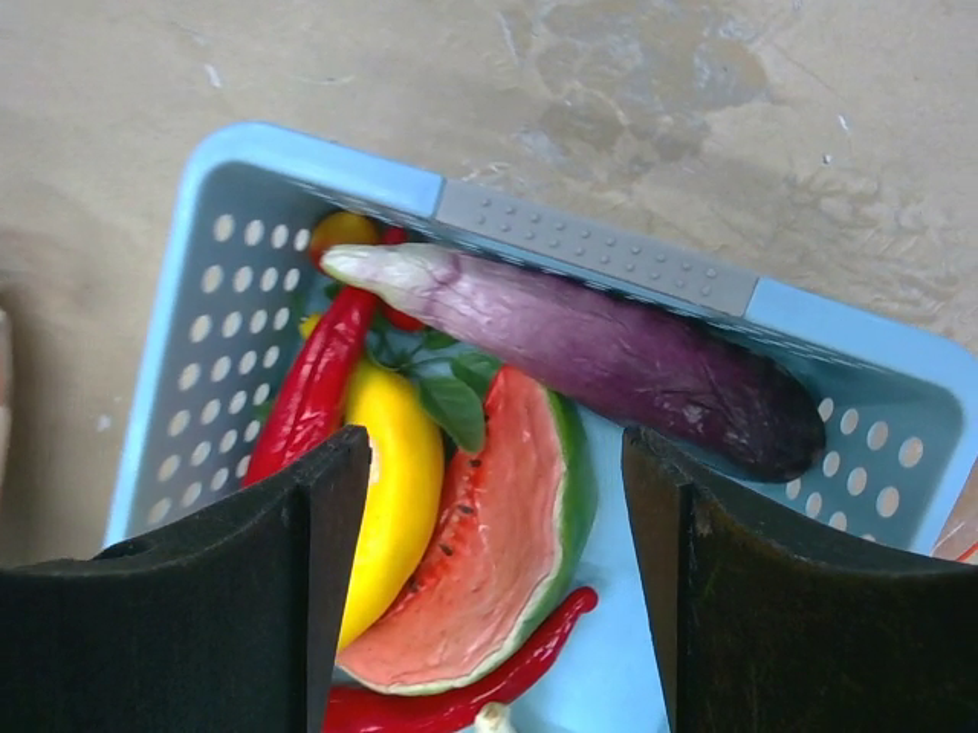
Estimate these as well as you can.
grip width for the food near 636,362: 33 mm
est. length of the food near 636,362: 160 mm
dist the food near 636,362 to the watermelon slice near 500,558: 83 mm
